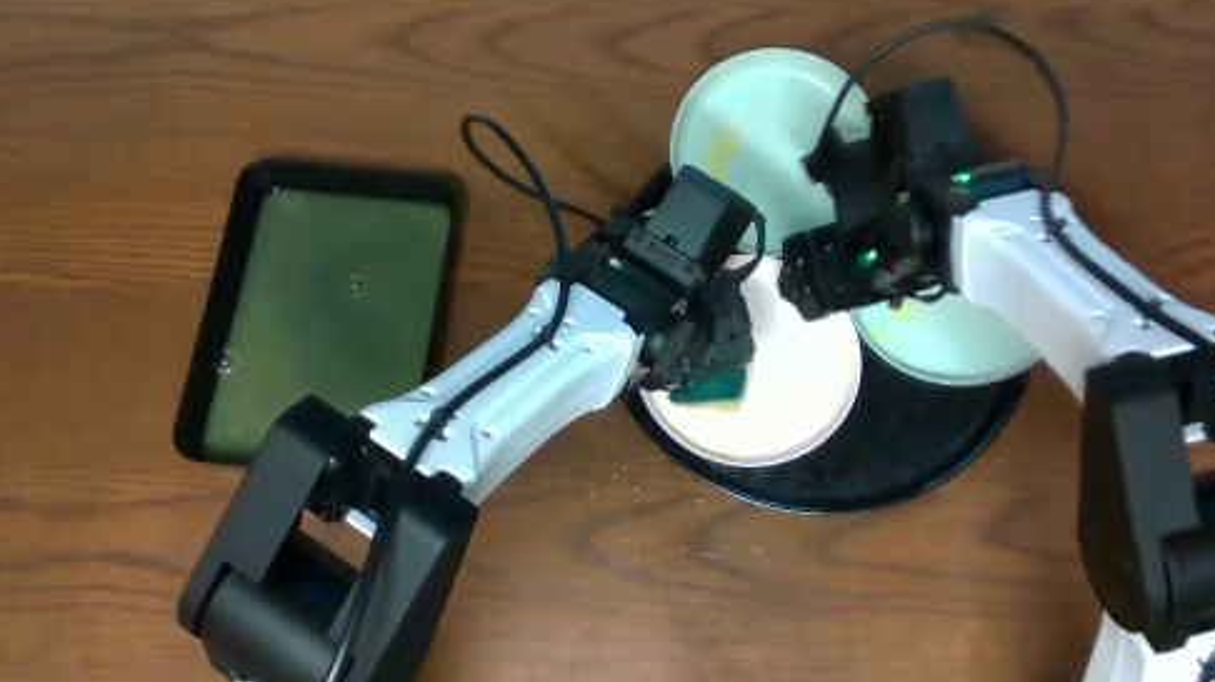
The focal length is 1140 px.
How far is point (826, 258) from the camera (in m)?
0.837
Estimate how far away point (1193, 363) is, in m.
0.506
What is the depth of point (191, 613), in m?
0.480
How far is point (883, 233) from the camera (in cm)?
80.2
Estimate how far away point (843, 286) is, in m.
0.839
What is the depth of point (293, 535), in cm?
50.0
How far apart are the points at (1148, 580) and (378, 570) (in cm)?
32.5
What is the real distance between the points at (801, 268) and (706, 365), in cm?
11.8
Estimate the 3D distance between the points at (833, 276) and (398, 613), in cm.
48.1
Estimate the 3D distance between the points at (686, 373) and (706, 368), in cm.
1.5
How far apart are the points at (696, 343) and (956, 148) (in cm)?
20.9
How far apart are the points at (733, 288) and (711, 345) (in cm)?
4.3
